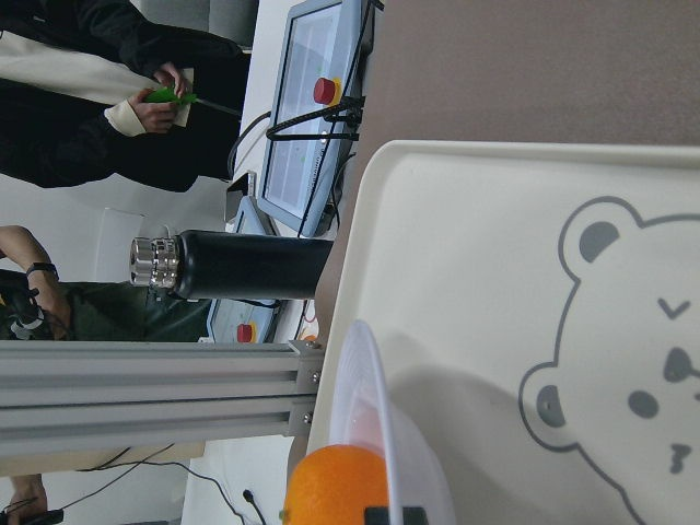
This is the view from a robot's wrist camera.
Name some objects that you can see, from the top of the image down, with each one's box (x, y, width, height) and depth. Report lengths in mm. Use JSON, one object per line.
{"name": "white bear tray", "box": [312, 142, 388, 383], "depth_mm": 222}
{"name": "black water bottle", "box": [130, 231, 202, 69], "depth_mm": 504}
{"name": "white plastic bowl", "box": [329, 320, 127, 205], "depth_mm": 261}
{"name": "orange fruit", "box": [281, 445, 107, 80], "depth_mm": 194}

